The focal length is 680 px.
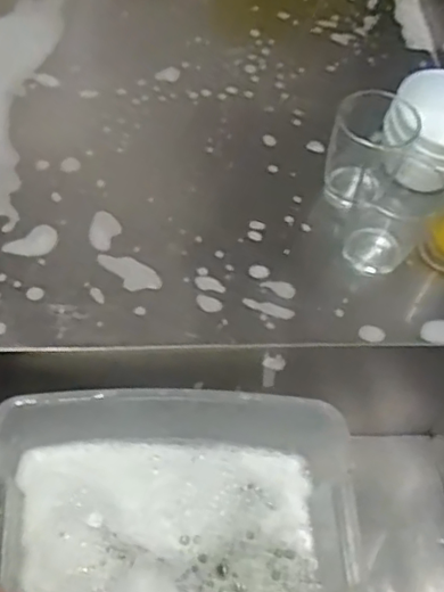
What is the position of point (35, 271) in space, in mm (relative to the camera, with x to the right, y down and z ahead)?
(-182, -23, 665)

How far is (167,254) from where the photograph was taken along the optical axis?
0.699 meters

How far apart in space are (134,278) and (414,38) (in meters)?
0.515

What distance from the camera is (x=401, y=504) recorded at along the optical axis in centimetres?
80.8

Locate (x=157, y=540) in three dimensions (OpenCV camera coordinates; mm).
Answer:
(-59, 225, 602)

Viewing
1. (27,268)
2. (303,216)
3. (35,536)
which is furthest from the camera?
(303,216)

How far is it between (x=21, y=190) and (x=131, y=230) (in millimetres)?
125

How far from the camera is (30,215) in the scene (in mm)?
705

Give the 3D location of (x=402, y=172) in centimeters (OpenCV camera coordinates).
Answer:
(18.2, -12.1, 75.7)

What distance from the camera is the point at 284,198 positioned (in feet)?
2.492

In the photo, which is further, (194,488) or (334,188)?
(334,188)

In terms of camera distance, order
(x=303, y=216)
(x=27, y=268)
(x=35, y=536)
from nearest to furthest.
(x=35, y=536)
(x=27, y=268)
(x=303, y=216)

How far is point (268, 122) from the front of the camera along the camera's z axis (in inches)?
33.02

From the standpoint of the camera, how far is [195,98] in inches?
33.54

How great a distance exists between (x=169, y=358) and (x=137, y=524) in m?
0.159

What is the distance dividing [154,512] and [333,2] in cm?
70.3

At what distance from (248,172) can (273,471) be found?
1.096 feet

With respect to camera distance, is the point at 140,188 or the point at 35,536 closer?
the point at 35,536

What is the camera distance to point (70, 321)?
634mm

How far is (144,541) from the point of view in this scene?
0.600 m

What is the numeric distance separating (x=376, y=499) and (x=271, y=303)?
0.317 meters

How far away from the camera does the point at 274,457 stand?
2.090ft
